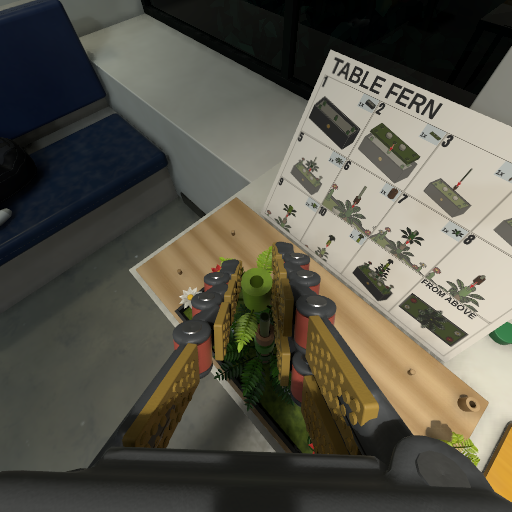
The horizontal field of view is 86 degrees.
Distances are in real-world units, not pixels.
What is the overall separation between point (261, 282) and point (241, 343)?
0.043 metres

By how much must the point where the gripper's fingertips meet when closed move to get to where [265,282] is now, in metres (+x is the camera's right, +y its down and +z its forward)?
(0.006, 0.000, 0.013)

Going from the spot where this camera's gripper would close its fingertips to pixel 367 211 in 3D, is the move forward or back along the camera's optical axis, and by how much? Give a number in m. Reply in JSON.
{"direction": "forward", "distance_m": 0.274}

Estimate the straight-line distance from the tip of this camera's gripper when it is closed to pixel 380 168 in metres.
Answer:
0.343

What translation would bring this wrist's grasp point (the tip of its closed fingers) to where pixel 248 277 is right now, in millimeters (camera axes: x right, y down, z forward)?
(-5, -3, 15)

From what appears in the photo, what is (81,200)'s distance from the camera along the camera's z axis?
124.6 centimetres

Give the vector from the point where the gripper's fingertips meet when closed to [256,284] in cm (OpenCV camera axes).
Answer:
(0.0, 0.3, 2.8)

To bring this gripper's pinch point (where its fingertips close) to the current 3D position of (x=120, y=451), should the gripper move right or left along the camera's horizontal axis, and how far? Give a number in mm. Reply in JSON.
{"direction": "left", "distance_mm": 26}

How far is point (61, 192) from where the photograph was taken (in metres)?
1.267

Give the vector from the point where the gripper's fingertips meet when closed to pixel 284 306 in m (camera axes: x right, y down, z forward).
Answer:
(0.011, 0.002, -0.061)

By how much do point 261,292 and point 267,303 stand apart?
0.022 m

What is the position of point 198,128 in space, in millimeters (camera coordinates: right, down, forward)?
(-233, -516, 1099)

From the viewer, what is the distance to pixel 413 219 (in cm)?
40.3

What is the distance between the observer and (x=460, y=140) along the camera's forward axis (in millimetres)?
344

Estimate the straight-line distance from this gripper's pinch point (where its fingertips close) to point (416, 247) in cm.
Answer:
34.4

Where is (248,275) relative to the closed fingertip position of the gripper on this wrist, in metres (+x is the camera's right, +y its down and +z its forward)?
(-0.005, -0.005, 0.016)

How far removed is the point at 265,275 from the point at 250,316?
0.105 feet

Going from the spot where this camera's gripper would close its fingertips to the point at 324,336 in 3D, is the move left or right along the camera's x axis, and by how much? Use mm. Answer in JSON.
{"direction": "right", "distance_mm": 21}

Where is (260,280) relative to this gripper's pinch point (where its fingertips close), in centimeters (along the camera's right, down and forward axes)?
(0.3, -0.1, 2.1)

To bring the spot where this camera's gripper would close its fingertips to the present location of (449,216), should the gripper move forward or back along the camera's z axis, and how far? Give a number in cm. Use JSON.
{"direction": "forward", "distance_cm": 20.6}
